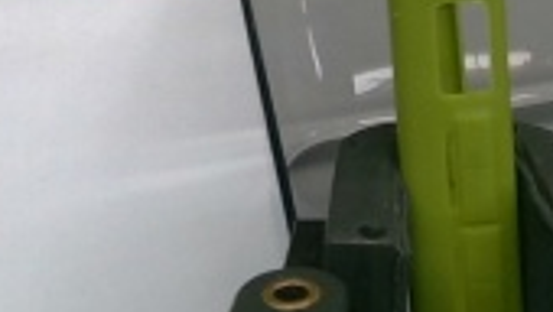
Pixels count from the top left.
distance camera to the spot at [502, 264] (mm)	78
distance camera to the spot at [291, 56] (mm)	241
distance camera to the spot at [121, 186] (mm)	225
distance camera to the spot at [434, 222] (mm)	79
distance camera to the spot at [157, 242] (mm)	213
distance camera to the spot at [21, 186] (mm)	227
